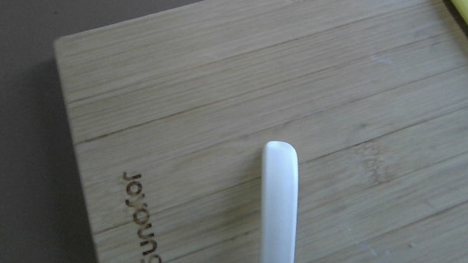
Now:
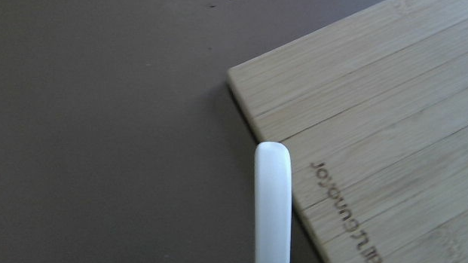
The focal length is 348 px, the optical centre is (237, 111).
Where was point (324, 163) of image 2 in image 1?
[141, 175]
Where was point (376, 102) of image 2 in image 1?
[231, 105]
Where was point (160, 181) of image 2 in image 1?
out of view
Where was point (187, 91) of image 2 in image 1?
[11, 61]
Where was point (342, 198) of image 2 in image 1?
[150, 225]
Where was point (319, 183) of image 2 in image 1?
[126, 201]
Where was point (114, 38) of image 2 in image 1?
out of view
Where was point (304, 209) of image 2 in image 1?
[96, 232]
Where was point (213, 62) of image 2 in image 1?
[54, 30]
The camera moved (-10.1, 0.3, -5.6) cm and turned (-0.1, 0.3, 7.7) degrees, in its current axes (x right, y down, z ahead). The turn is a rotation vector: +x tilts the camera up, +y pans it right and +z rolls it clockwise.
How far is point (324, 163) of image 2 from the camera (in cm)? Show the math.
In image 1: (141, 175)
Lens distortion: small
With the camera's turn undone = (141, 175) rotated by (0.1, -0.3, -7.7) degrees = (148, 187)
Shift in x = 148 - 324 = -176 px
Pixels from centre = 148 - 237 = -89 px
Depth = (focal length × move right - pixels from centre × move ahead) / shift = (348 × (-10.1) - (-89) × (-5.6)) / (-176) = (-3514.8 - 498.4) / (-176) = -4013.2 / (-176) = 22.8 cm
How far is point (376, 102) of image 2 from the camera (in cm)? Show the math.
In image 1: (231, 105)
Lens distortion: small
With the camera's turn undone = (231, 105) rotated by (0.1, -0.3, -7.7) degrees = (228, 105)
Shift in x = 228 - 376 = -148 px
Pixels from centre = 228 - 237 = -9 px
Depth = (focal length × move right - pixels from centre × move ahead) / shift = (348 × (-10.1) - (-9) × (-5.6)) / (-148) = (-3514.8 - 50.4) / (-148) = -3565.2 / (-148) = 24.1 cm
